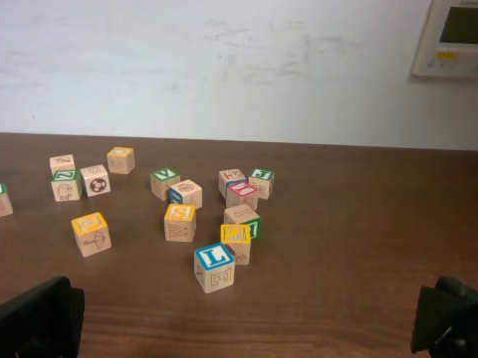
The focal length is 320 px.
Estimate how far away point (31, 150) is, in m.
0.550
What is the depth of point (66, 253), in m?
0.342
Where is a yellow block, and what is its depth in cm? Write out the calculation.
Position in the image: (87, 224)
Opposite edges: (74, 228), (103, 219)
Size in the image = sqrt((103 - 74)^2 + (228 - 219)^2) = 30 px
Actual size: about 3.0 cm
Distance from the camera = focal length * actual size / size in the image = 320 * 3.0 / 30 = 32.0 cm
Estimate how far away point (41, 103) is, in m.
0.589
